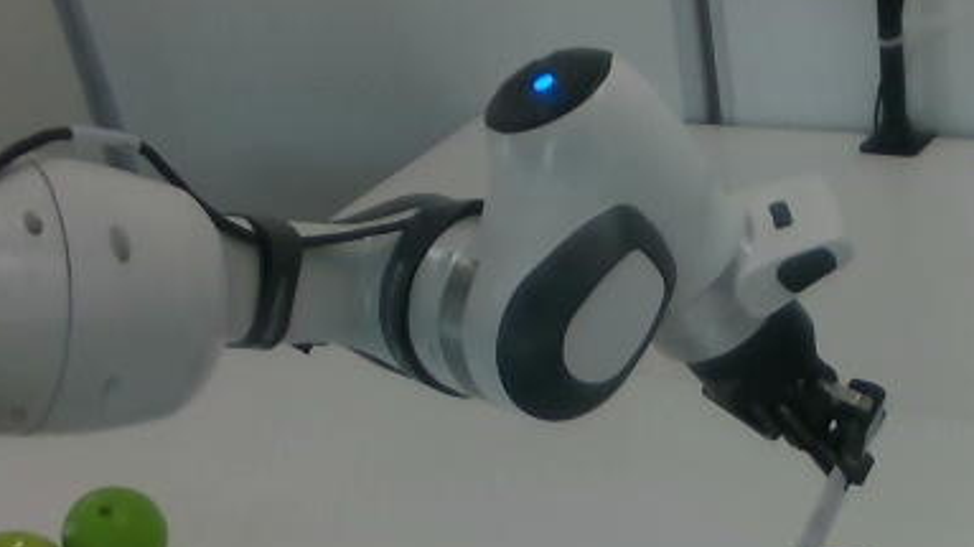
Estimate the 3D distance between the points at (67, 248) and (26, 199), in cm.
2.2
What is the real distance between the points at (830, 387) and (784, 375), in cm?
3.6
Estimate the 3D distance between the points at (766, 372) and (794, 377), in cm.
2.1
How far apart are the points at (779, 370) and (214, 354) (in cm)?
35.4
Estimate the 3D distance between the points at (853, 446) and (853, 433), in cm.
1.9
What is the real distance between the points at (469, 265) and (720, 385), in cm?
19.0
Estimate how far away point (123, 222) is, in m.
0.579
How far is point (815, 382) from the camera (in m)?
0.900
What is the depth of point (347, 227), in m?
0.798
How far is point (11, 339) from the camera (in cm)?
55.7
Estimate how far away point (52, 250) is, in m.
0.564
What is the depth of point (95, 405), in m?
0.588
